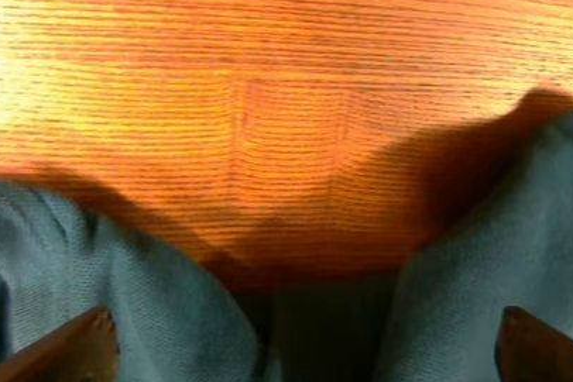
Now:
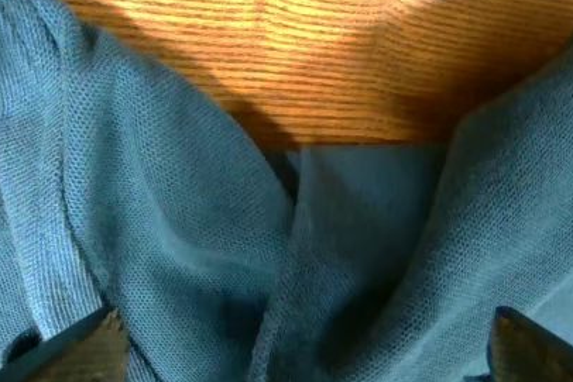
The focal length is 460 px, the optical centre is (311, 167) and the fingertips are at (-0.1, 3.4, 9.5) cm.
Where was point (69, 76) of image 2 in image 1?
[75, 262]
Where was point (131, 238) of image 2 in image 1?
out of view
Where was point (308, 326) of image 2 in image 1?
out of view
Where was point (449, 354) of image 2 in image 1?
out of view
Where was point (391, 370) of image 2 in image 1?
out of view
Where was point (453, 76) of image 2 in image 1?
[403, 212]
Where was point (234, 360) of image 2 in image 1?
out of view
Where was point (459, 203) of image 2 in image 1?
[401, 343]
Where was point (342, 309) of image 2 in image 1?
out of view
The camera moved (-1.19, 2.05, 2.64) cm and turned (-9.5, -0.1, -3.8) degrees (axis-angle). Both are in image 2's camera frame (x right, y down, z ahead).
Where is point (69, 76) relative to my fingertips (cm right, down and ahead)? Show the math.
In image 1: (75, 262)
Lens distortion: small
Without the rotation = (75, 262) rotated by (9.5, 0.1, 3.8) degrees = (77, 169)
Shift in y = 169 − 76 = 93 px
Pixels from centre = 169 − 167 = 2 px
Depth = (focal length × move down − pixels from centre × move ahead) ÷ shift = (460 × 2.05 − 2 × 2.64) ÷ 93 = (943 − 5.28) ÷ 93 = 937.72 ÷ 93 = 10.1 cm
Right of the camera = (x − centre x) × depth ÷ focal length = (69 − 311) × 10.1 ÷ 460 = -5.3 cm
Down from the camera = (y − centre y) × depth ÷ focal length = (76 − 167) × 10.1 ÷ 460 = -2.0 cm
From the fingertips = (right, down, depth) − fingertips = (-5.3, -2.0, 10.1) − (-0.1, 3.4, 9.5) = (-5.2, -5.4, 0.6) cm
Would the fingertips close on that exact spot? no
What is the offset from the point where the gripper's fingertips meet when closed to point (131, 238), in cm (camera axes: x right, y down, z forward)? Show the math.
In image 1: out of view, so can't triangulate
Estimated depth ≈ 12.1 cm
Right of the camera = (x − centre x) × depth ÷ focal length = (131 − 311) × 12.1 ÷ 460 = -4.7 cm
Down from the camera = (y − centre y) × depth ÷ focal length = (238 − 167) × 12.1 ÷ 460 = 1.9 cm
From the fingertips = (right, down, depth) − fingertips = (-4.7, 1.9, 12.1) − (-0.1, 3.4, 9.5) = (-4.6, -1.5, 2.6) cm
Would the fingertips close on that exact spot? no
